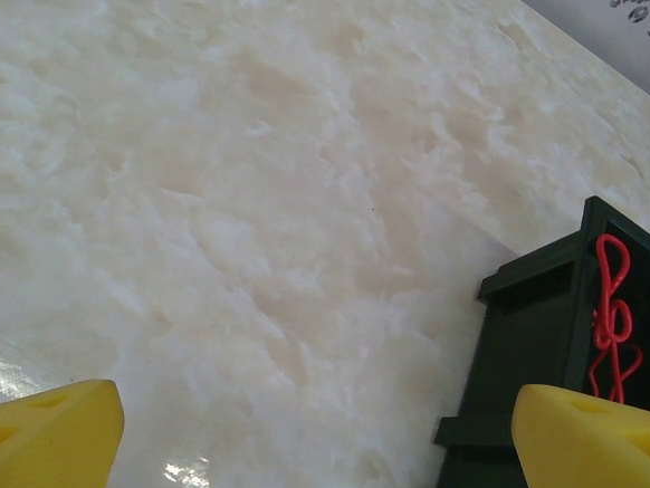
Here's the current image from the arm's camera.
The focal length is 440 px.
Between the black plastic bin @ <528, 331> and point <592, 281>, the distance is 4.0 cm.
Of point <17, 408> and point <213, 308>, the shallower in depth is point <17, 408>.
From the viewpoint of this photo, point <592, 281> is 19.7 cm away.
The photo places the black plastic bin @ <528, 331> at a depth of 22.1 cm.
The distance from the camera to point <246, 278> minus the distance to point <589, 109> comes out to -17.5 cm.
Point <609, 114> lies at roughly 40.7 cm from the camera.
